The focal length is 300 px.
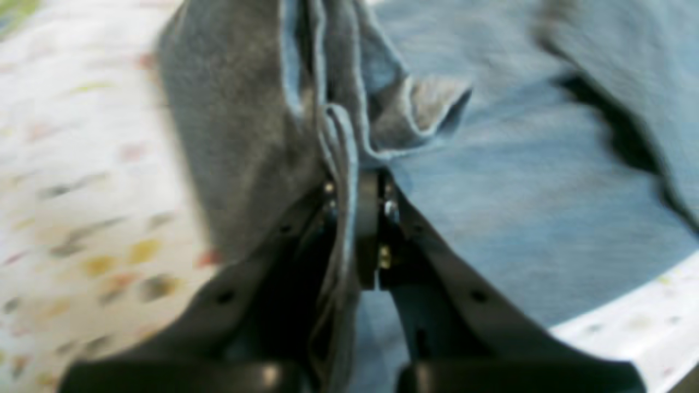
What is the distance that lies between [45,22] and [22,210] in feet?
0.400

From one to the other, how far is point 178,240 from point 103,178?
61 mm

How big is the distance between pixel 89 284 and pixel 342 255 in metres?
0.172

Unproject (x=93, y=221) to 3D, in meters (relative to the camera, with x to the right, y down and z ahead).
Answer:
(-0.157, 0.013, 0.176)

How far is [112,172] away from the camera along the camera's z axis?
0.179 meters

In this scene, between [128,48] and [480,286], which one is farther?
[128,48]

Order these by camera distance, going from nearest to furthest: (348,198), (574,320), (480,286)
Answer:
(480,286) < (348,198) < (574,320)

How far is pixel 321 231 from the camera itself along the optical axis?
92 millimetres

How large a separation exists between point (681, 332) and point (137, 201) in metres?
0.330

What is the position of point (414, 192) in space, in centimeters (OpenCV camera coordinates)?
(3.3, -0.4, 16.4)

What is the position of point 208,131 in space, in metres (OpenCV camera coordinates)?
(-0.082, -0.038, 0.166)

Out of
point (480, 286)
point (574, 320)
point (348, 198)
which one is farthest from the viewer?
point (574, 320)

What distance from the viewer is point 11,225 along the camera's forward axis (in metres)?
0.174

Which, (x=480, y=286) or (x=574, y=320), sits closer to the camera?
(x=480, y=286)

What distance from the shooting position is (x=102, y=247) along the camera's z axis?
175mm

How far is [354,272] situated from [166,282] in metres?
0.135

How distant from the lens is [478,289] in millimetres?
65

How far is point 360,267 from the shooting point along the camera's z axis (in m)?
0.100

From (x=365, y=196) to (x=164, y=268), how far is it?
14.3cm

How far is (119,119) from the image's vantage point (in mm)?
182

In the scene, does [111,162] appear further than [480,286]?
Yes

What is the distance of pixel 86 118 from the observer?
0.181 meters

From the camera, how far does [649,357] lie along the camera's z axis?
6.51 inches
